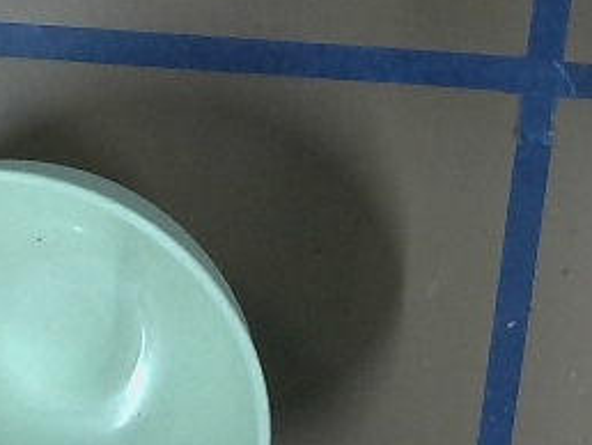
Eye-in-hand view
What's the depth to the green bowl at (x=10, y=397)? [centimeters]
=> I'd estimate 33 cm.
Point (x=544, y=10) is how far from point (x=79, y=108)? [centimeters]
=> Around 13 cm.
Estimate depth: point (x=166, y=58). [centimeters]
=> It's about 29 cm away.
